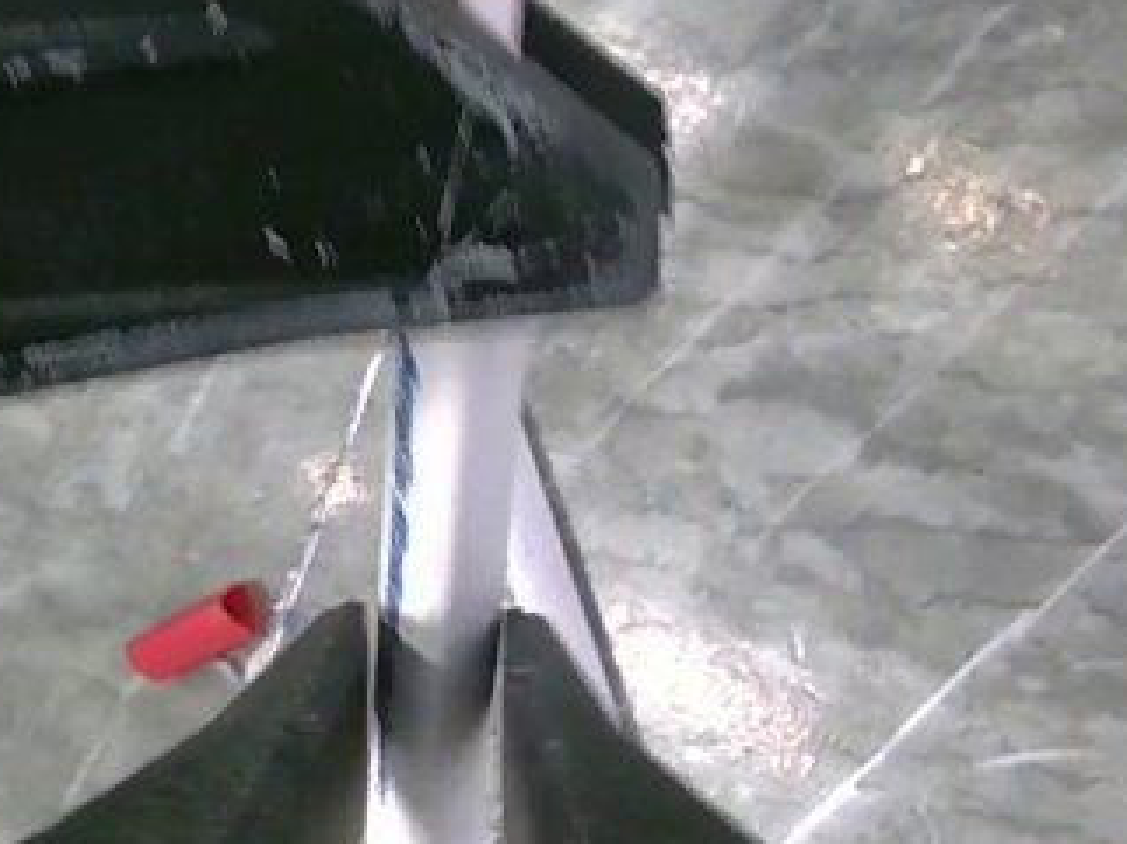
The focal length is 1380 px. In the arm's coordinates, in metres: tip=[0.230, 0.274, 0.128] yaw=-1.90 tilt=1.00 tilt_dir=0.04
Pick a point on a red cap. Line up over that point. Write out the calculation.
Red cap: pixel (222, 621)
Spot straight below the gripper: (428, 646)
Gap right in the picture ≈ -0.117 m
Gap up in the picture ≈ -0.008 m
Picture right, in the arm's axes = (cos(yaw), sin(yaw)) = (cos(-1.90), sin(-1.90)) = (-0.323, -0.946)
Picture up, in the arm's axes = (-sin(yaw), cos(yaw)) = (0.946, -0.323)
Move = gap right * picture right + gap up * picture up = -0.117 * (-0.323, -0.946) + (-0.008) * (0.946, -0.323) = (0.030, 0.113) m
Target = tip + move = (0.230, 0.274) + (0.030, 0.113) = (0.260, 0.387) m
Length of the move = sqrt(0.030^2 + 0.113^2) = 0.117 m
Lined up to begin with (within 0.02 m)? 0.117 >= 0.02, so no
